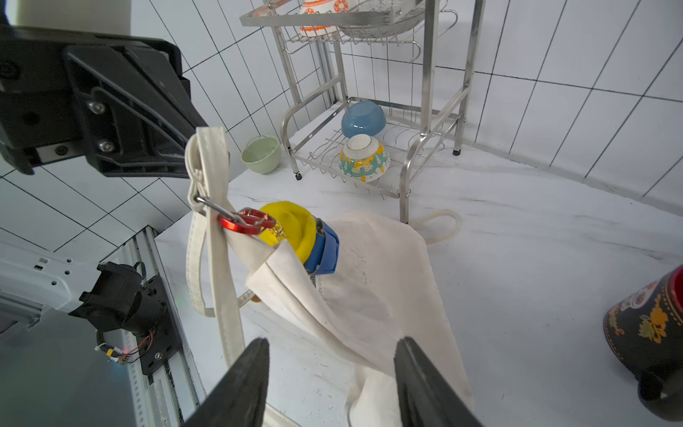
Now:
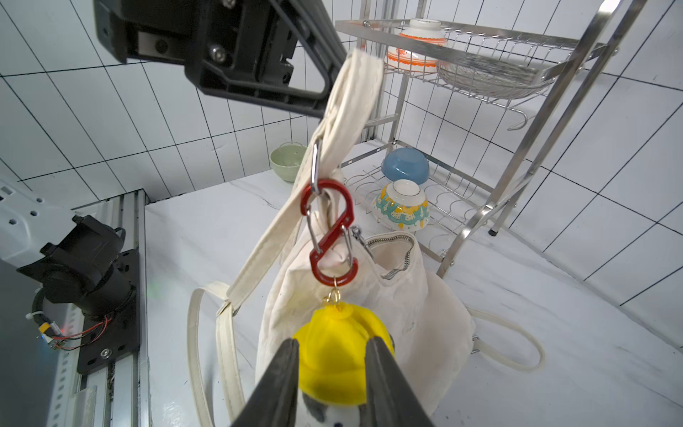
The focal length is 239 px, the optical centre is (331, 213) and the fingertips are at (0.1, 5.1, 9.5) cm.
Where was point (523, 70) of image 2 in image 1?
[379, 14]
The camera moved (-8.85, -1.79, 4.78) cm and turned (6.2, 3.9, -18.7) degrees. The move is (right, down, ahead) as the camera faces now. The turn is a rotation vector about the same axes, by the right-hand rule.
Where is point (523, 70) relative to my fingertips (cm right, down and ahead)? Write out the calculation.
In image 1: (379, 14)
Lens distortion: small
Corrected for the turn = (379, 14) rotated by (-6.2, -3.9, 18.7) degrees = (411, 77)
Parallax in x = 411 - 523 = -112 px
Pixels from centre = 411 - 331 = 80 px
Depth = (focal length × move right - pixels from centre × move ahead) / parallax = (239 × (-8.85) - 80 × 4.78) / (-112) = (-2115.15 - 382.4) / (-112) = -2497.55 / (-112) = 22.3 cm
Right of the camera ≈ 18.0 cm
Down from the camera ≈ -12.5 cm
From the fingertips = (right, down, depth) - fingertips = (18.0, -12.5, 22.3) - (0.1, 5.1, 9.5) = (17.9, -17.6, 12.8) cm
Would the fingertips close on that exact spot? no
